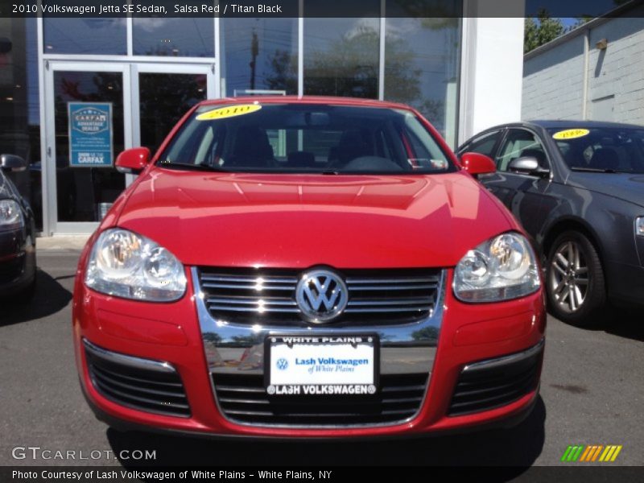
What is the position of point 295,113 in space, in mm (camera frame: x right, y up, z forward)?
(-150, 710, 3588)

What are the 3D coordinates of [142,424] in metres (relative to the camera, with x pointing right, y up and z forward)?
(-0.59, -0.60, 2.10)

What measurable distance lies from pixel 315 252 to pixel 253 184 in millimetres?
716

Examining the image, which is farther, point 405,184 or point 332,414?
point 405,184

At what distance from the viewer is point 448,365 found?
2053 millimetres

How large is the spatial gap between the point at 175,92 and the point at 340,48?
2.48 m

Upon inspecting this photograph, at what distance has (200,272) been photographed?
2.07 metres

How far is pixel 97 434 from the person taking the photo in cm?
274

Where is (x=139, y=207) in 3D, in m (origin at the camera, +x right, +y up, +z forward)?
(-0.69, 0.13, 2.44)

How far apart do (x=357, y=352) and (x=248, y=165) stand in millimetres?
1429

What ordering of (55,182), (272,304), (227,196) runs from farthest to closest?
(55,182) > (227,196) > (272,304)

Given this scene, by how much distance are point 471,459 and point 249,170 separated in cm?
160

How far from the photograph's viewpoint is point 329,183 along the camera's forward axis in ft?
9.04

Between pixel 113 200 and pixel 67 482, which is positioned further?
pixel 113 200

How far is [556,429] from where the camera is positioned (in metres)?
2.87

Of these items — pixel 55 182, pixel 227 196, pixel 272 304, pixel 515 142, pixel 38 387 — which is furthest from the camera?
pixel 55 182

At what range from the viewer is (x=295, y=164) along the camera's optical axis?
3168 millimetres

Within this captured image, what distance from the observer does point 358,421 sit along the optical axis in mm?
2062

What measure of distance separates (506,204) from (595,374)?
2.14 m

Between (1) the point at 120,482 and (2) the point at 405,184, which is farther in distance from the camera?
(2) the point at 405,184

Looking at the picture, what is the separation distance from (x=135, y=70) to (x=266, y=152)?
6.36m

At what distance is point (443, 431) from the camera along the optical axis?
210 centimetres

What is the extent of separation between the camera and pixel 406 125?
12.2ft
